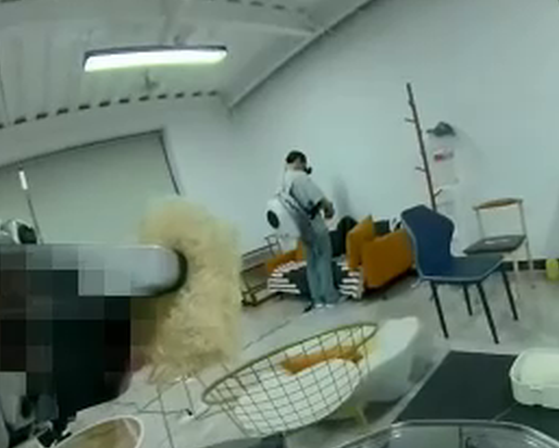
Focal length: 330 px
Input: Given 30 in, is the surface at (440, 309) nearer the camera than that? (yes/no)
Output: no
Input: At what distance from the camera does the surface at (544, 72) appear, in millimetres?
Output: 1887 mm
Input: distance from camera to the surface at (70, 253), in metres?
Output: 0.161 m
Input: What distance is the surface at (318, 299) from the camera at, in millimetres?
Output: 3299 mm
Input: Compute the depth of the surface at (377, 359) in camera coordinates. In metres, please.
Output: 1.261 m
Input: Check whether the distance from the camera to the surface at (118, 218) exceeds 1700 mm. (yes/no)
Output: yes
